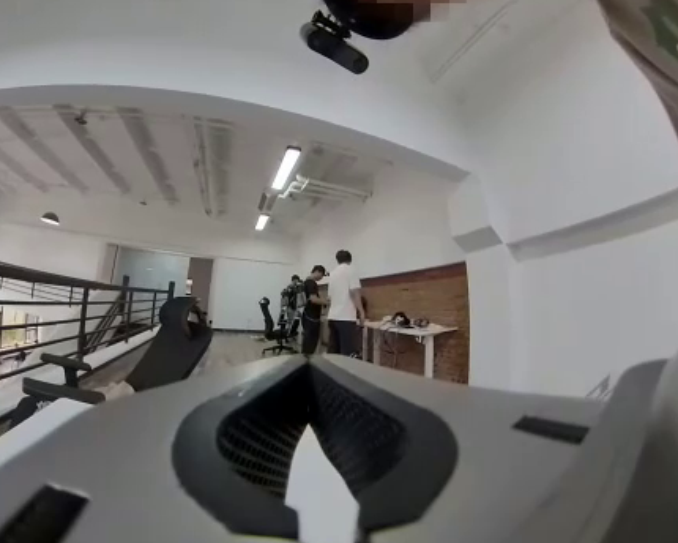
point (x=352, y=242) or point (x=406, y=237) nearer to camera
point (x=406, y=237)
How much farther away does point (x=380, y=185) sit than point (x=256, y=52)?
approximately 2.30 metres
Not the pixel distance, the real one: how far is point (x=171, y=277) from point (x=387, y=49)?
approximately 5.70 metres
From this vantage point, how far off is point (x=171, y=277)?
approximately 4.61 metres
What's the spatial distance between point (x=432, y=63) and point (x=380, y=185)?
approximately 1.77 metres
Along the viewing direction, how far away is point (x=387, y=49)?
approximately 1.63 metres
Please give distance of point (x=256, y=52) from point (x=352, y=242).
approximately 3.07 metres
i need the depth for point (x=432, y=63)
approximately 1.79 metres
